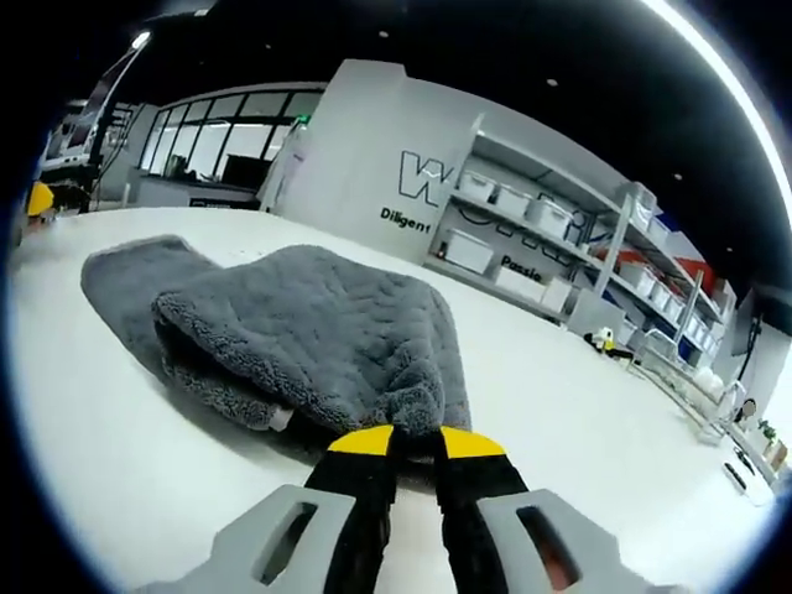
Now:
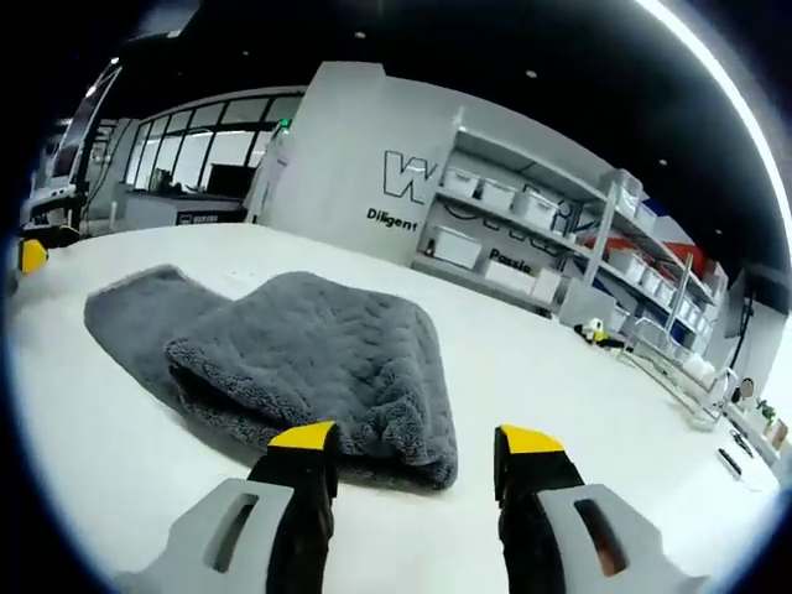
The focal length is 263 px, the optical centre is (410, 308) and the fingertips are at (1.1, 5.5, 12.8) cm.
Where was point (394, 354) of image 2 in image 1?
[411, 334]
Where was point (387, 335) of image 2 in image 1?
[403, 314]
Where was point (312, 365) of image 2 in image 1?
[317, 338]
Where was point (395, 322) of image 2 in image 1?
[410, 301]
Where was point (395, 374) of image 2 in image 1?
[412, 356]
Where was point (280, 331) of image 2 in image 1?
[282, 297]
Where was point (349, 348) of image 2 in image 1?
[359, 326]
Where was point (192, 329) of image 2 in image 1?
[187, 284]
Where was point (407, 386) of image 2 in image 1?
[425, 371]
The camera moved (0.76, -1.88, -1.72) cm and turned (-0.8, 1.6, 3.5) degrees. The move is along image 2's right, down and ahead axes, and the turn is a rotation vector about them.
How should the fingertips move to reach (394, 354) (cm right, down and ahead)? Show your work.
Match in image 1: (411, 334)
Lens distortion: small
Without the rotation = (411, 334) rotated by (0.8, -1.6, -3.5) degrees = (405, 330)
Parallax in y = 330 - 354 = -24 px
Pixels from centre = 330 - 308 = 22 px
Depth = (focal length × move down - pixels from centre × move ahead) / parallax = (263 × (-1.88) - 22 × (-1.72)) / (-24) = (-494.44 - (-37.84)) / (-24) = -456.6 / (-24) = 19.0 cm
Right of the camera = (x - centre x) × depth / focal length = (394 - 410) × 19.0 / 263 = -1.2 cm
Down from the camera = (y - centre y) × depth / focal length = (354 - 308) × 19.0 / 263 = 3.3 cm
From the fingertips = (right, down, depth) - fingertips = (-1.2, 3.3, 19.0) - (1.1, 5.5, 12.8) = (-2.3, -2.2, 6.2) cm
Between the fingers? no
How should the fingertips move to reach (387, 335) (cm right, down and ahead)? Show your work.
Match in image 1: (403, 314)
Lens distortion: small
Without the rotation = (403, 314) rotated by (0.8, -1.6, -3.5) degrees = (396, 311)
Parallax in y = 311 - 335 = -24 px
Pixels from centre = 311 - 308 = 3 px
Depth = (focal length × move down - pixels from centre × move ahead) / parallax = (263 × (-1.88) - 3 × (-1.72)) / (-24) = (-494.44 - (-5.16)) / (-24) = -489.28 / (-24) = 20.4 cm
Right of the camera = (x - centre x) × depth / focal length = (387 - 410) × 20.4 / 263 = -1.8 cm
Down from the camera = (y - centre y) × depth / focal length = (335 - 308) × 20.4 / 263 = 2.1 cm
From the fingertips = (right, down, depth) - fingertips = (-1.8, 2.1, 20.4) - (1.1, 5.5, 12.8) = (-2.9, -3.4, 7.6) cm
Between the fingers? no
